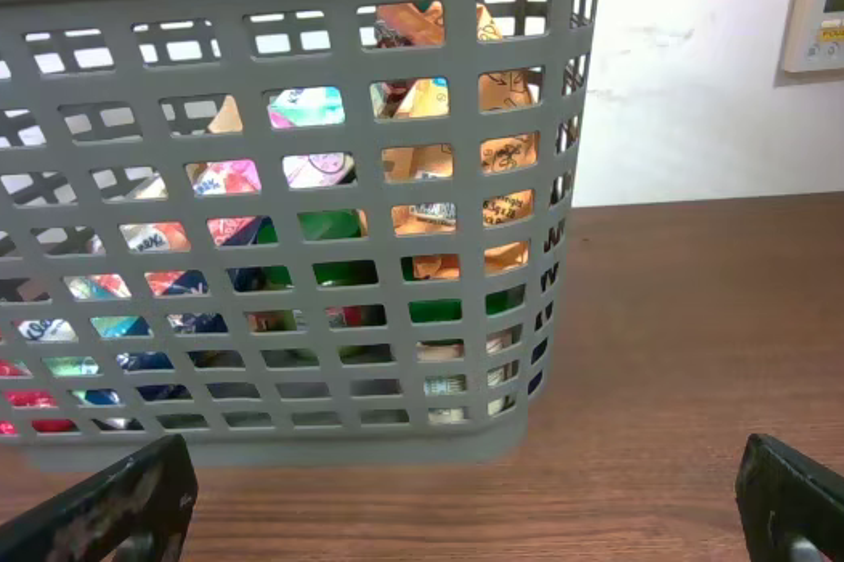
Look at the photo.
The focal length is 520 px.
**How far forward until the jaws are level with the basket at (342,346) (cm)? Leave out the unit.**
13.6

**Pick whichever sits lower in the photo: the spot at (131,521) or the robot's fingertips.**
the spot at (131,521)

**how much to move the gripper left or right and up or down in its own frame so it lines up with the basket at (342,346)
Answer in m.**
0.062 to the left, 0.063 down

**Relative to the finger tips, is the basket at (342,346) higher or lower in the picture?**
higher

